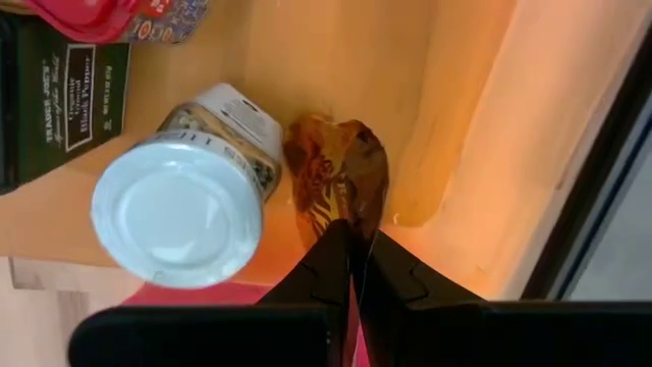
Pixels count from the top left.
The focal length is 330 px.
Prompt: I'd like the distance from the camera to the brown snack packet @ (336, 189). Report lengths in cm. Tell me briefly.
Response: Somewhere near 10.2 cm.

Prompt: Let me know the depth of the white-lidded jar @ (182, 208). Report lengths in cm. Tell me briefly.
Response: About 9.0 cm from the camera.

Prompt: Depth estimate for the surface at (440, 252), please. Report lengths in cm. Tell me briefly.
Response: About 23.7 cm.

Prompt: The surface at (266, 62) vs the orange tray @ (479, 153): is the first one farther from the camera? Yes or no?
Response: no

Prompt: Report the depth value at the surface at (620, 194). Report lengths in cm. Tell me briefly.
Response: 22.1 cm.

